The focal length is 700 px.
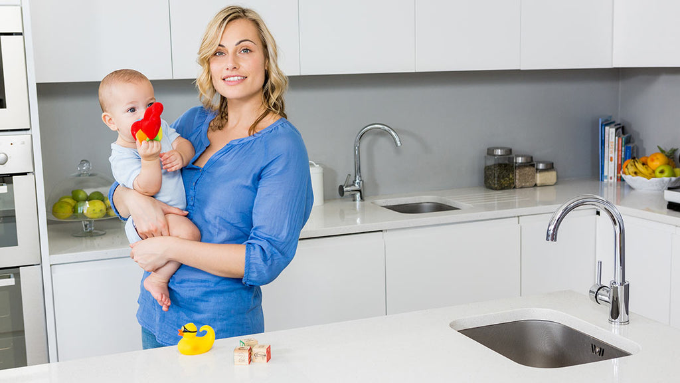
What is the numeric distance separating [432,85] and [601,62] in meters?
0.82

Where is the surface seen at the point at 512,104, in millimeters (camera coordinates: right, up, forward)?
(897, 454, 3633)

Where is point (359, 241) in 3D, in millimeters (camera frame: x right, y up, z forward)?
(77, -197, 2736)

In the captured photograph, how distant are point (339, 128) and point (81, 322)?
1452 mm

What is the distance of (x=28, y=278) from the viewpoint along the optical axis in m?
2.37

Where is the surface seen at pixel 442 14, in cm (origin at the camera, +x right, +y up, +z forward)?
(45, 77, 304)

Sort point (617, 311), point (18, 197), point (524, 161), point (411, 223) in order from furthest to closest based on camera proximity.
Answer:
1. point (524, 161)
2. point (411, 223)
3. point (18, 197)
4. point (617, 311)

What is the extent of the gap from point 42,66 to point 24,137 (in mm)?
344

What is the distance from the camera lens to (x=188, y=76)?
2.70 m

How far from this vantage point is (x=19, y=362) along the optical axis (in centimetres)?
239

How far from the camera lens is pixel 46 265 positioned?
93.4 inches

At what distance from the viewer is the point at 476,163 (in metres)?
3.60

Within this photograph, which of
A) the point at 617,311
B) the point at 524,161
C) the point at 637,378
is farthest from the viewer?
the point at 524,161

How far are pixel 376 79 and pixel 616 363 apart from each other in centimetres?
214

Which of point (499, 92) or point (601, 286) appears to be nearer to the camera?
point (601, 286)

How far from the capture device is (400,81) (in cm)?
338

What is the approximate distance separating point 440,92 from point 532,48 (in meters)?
0.49

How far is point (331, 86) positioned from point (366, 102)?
19 centimetres

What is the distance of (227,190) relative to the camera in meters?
1.73

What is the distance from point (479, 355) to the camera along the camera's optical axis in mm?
1467

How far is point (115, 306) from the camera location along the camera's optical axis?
8.14 ft

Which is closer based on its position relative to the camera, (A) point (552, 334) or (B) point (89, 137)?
(A) point (552, 334)

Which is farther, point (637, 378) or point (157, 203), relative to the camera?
point (157, 203)
